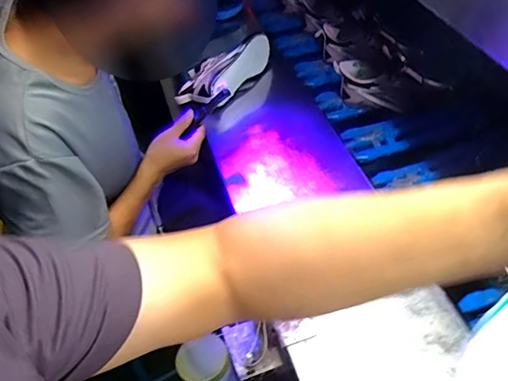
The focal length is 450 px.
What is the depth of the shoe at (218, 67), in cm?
98.0
